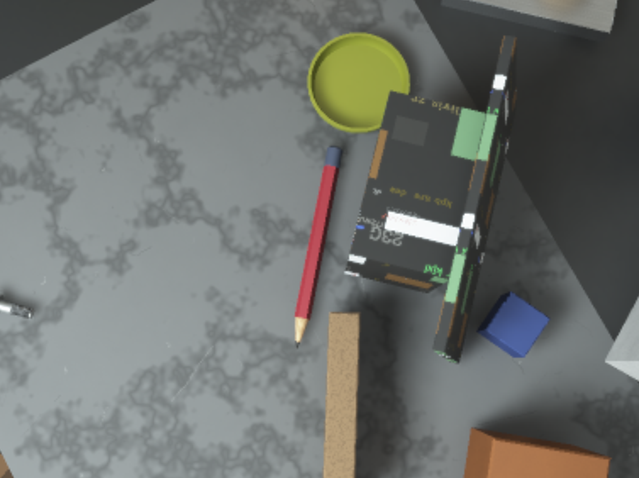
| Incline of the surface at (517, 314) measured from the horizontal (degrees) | 0° |
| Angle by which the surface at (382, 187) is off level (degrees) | 0° |
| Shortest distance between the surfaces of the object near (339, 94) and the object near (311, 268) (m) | 0.010m |
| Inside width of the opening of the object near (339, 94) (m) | 0.054m |
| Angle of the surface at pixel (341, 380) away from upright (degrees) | 90° |
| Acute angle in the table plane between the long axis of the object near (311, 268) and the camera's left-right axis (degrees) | 79° |
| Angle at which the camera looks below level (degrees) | 81° |
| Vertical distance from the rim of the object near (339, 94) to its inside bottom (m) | 0.008m |
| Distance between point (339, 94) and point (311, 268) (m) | 0.103m |
